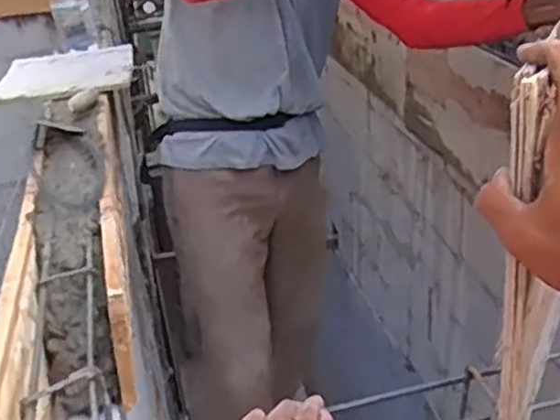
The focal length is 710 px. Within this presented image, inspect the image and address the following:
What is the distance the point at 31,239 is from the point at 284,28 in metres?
0.629

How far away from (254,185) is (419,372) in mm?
1142

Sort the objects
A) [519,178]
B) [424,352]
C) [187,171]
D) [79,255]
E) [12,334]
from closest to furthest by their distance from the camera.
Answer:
[519,178], [12,334], [79,255], [187,171], [424,352]

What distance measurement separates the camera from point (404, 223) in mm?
2238

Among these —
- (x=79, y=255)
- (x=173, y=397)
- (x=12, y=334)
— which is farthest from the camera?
(x=173, y=397)

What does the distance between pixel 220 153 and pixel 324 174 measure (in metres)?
1.616

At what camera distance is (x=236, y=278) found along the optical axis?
137.0 cm

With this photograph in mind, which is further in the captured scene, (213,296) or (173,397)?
(173,397)

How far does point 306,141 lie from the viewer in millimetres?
1441

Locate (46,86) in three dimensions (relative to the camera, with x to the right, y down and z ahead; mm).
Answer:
(-481, -255, 1471)

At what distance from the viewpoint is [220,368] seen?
143.8 centimetres

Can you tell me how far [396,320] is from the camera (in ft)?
7.979

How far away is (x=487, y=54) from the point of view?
1.530 meters

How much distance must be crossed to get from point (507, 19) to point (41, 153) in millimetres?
798

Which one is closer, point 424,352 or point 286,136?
point 286,136

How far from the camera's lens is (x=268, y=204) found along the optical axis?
1.423 metres

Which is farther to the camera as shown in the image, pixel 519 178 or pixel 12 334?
pixel 12 334

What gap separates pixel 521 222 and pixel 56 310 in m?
0.651

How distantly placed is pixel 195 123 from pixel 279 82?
178 mm

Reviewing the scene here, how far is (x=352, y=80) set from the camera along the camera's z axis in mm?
2515

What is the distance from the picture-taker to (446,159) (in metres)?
1.800

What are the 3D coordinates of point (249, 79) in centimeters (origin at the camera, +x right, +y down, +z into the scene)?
(-5.7, -24.2, 131.3)

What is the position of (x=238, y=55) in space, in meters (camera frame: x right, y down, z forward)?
(-0.075, -0.280, 1.284)
